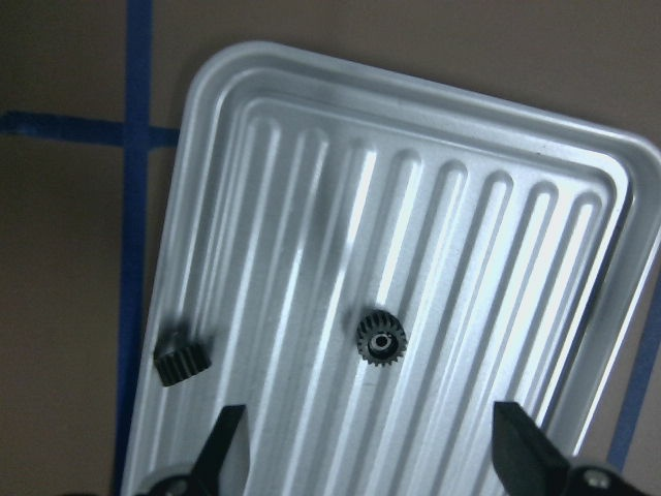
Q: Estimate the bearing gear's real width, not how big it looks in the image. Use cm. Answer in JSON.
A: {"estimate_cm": 2.0}
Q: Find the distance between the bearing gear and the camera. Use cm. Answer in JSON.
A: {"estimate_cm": 21.1}
